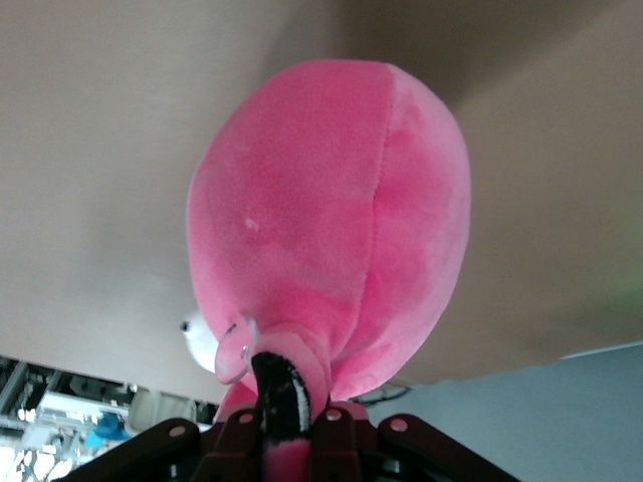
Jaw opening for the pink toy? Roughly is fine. About 0.12 meters
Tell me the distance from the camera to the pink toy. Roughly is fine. About 0.14 meters
